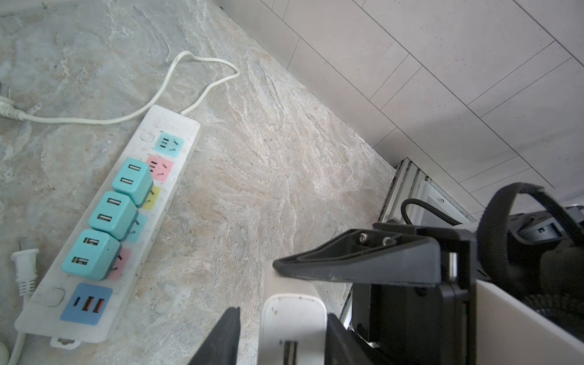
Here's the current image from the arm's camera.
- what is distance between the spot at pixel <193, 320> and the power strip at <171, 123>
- around 0.273 m
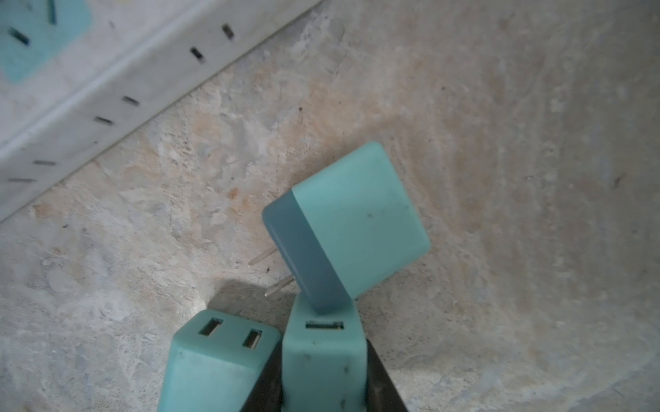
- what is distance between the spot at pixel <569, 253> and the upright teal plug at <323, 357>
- around 0.118 m
